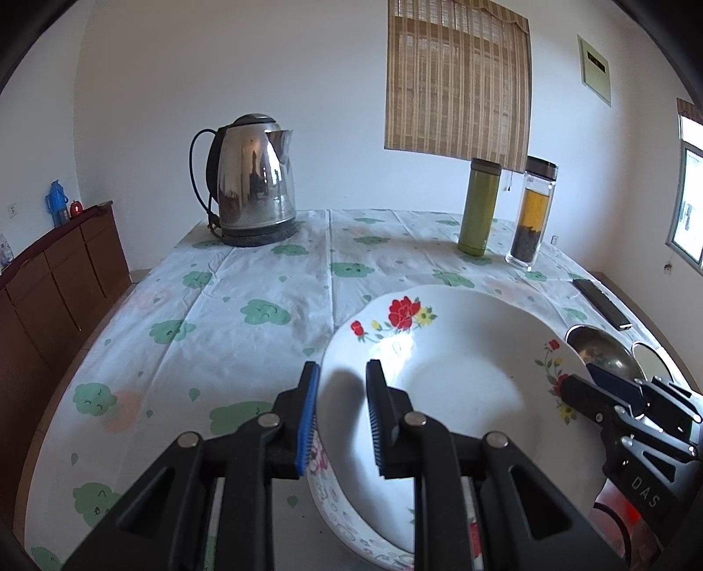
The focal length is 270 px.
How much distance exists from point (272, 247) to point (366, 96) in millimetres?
1457

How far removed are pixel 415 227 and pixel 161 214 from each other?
1.878 m

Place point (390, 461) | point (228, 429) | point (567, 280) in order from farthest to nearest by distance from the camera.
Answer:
point (567, 280) → point (228, 429) → point (390, 461)

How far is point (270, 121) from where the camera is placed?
393mm

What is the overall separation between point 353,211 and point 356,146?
1.117 meters

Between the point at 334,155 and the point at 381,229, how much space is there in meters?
1.238

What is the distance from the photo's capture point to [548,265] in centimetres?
45.6

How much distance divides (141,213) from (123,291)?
27.18 inches

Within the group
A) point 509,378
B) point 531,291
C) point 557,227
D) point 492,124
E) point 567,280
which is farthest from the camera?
point 557,227

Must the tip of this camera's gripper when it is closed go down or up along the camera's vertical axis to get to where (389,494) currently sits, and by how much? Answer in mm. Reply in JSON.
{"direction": "down", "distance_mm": 46}

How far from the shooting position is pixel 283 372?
231mm

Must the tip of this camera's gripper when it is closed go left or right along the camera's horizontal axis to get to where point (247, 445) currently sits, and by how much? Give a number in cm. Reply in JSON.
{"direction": "left", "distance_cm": 2.7}

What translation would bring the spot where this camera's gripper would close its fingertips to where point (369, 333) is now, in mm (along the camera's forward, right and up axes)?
(18, 15, 17)

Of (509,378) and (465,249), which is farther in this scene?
(465,249)

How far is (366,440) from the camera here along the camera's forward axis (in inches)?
4.19

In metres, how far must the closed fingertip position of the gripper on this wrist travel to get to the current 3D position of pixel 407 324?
0.056

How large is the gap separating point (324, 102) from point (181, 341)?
5.371 feet

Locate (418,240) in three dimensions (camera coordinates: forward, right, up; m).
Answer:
(0.508, 0.148, 0.119)

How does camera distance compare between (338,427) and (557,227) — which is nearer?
(338,427)

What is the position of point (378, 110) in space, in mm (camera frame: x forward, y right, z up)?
(1361, 215, 1179)

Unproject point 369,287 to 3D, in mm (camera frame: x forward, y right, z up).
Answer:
(355, 34, 17)

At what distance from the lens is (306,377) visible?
10.5 cm

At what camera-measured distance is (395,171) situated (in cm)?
159.7

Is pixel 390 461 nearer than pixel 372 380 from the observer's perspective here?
Yes

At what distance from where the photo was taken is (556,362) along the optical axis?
138mm

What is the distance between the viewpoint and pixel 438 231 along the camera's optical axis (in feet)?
1.844

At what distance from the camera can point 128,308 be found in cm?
29.7
